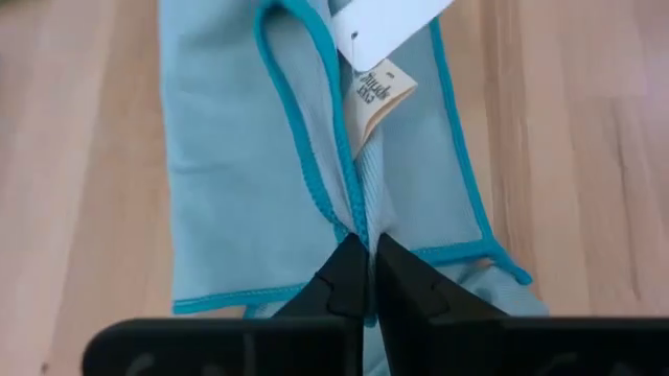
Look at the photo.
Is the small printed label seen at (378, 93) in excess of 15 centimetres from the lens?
no
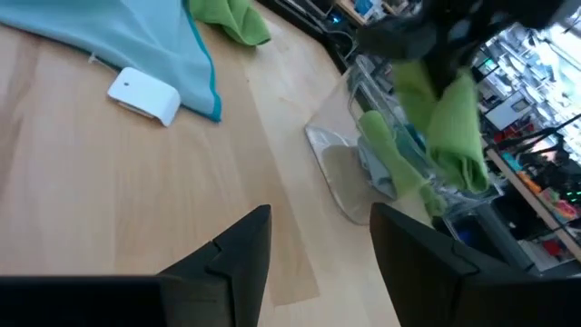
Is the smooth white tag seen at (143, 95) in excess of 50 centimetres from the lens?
no
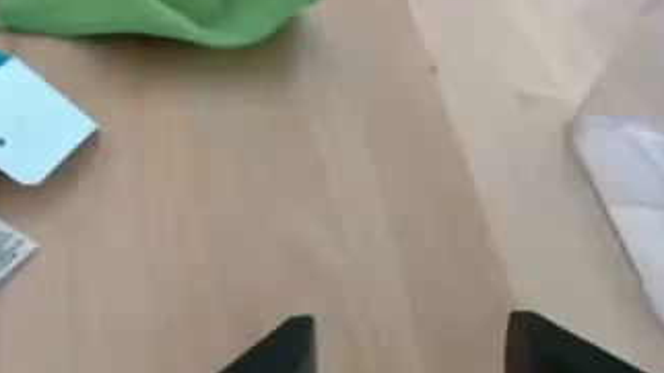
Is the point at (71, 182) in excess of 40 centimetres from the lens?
no
